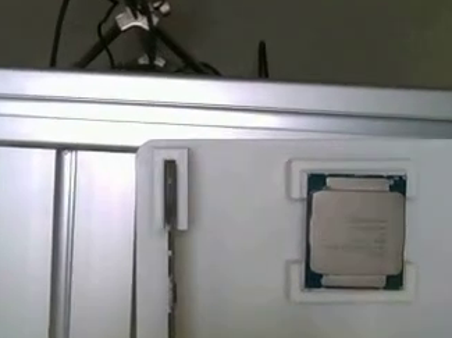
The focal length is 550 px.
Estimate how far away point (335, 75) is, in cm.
112.8
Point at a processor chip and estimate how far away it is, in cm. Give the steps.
Pixel: (356, 210)
Edges: (354, 286), (356, 175)
Apparent size = √((356 − 354)² + (286 − 175)²) = 111 px
Actual size ≈ 5.0 cm
Distance = focal length × actual size / apparent size = 550 × 5.0 / 111 = 24.8 cm
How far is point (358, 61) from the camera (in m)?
1.130
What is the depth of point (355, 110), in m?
0.265
